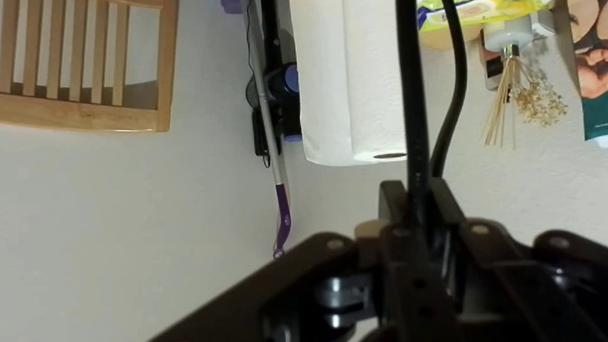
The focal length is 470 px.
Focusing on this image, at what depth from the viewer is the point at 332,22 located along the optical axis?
734 millimetres

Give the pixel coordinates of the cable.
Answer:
[410,63]

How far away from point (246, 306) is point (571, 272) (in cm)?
7.7

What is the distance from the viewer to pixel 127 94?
1225 mm

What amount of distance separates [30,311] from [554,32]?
120.8cm

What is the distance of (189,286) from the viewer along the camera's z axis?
1287 mm

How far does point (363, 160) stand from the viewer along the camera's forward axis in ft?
2.199

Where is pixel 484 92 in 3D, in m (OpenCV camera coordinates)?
(0.363, -0.158, 0.935)

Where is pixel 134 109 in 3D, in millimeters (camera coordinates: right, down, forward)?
(-418, -152, 1199)

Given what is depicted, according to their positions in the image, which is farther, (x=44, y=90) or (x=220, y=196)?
(x=220, y=196)

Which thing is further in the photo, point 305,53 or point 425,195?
point 305,53

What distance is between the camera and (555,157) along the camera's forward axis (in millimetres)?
818

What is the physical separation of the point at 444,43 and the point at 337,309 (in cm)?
91.0

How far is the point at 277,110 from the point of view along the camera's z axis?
1.404 m

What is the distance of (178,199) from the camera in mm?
1295

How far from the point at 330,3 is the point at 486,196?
0.479 metres

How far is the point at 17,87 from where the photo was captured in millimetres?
1092

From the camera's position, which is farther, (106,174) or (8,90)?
(106,174)
